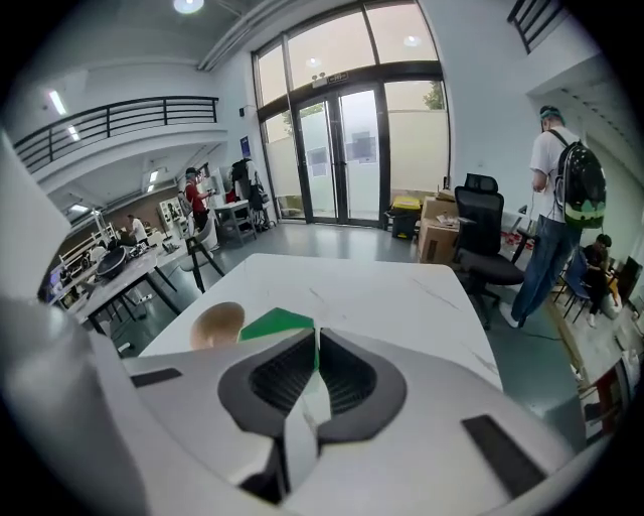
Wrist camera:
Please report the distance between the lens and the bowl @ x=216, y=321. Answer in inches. Around 10.5 inches.
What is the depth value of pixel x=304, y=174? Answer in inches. Around 111.3 inches.
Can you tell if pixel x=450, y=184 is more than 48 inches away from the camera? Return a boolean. True
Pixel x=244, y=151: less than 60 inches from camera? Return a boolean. False
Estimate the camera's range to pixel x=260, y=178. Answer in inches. Around 118.9 inches.
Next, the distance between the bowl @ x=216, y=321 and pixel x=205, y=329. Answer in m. Around 0.030 metres.
